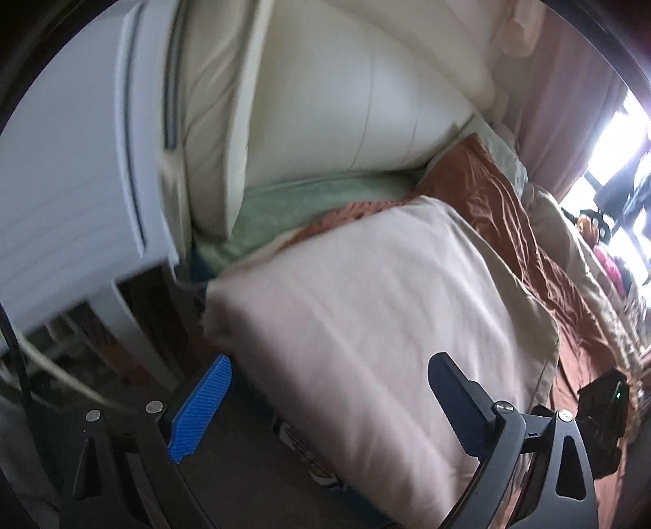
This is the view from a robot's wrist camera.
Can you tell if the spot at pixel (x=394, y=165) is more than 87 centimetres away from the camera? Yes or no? no
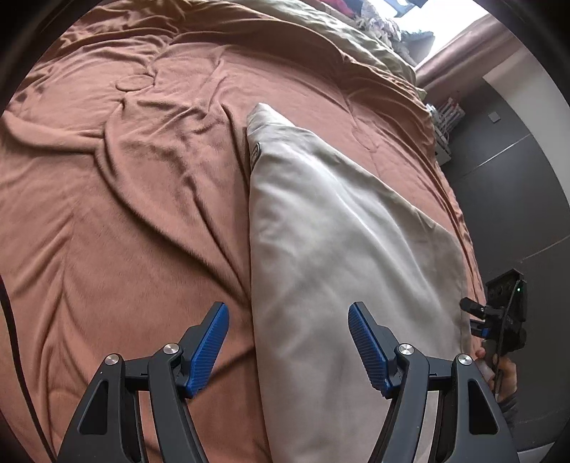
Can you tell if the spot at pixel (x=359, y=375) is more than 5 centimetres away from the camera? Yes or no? yes
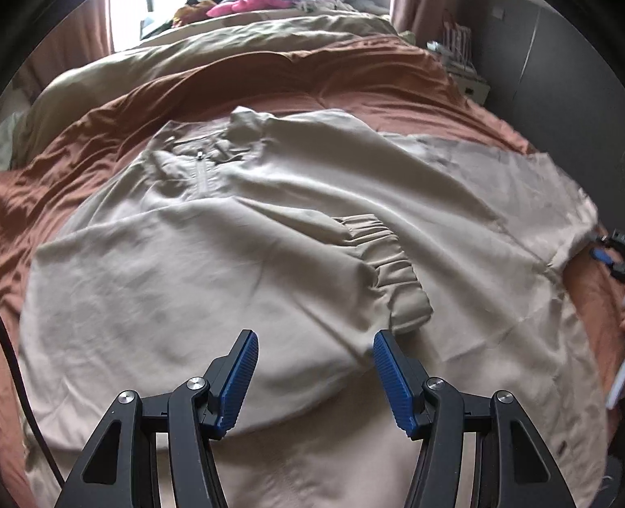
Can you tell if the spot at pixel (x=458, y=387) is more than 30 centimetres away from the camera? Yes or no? no
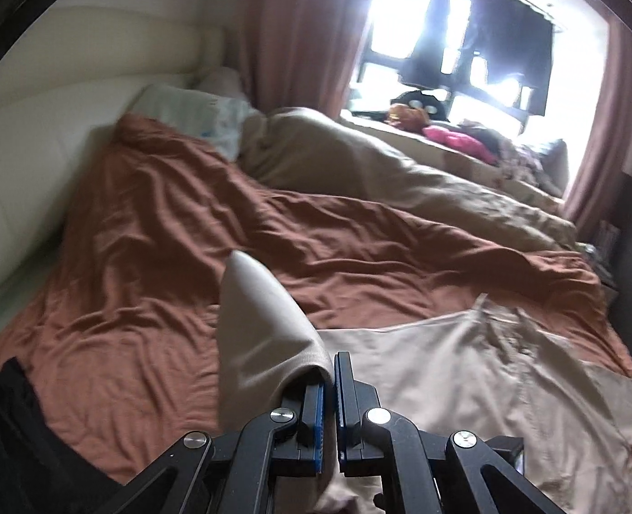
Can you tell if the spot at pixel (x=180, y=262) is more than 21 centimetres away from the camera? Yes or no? yes
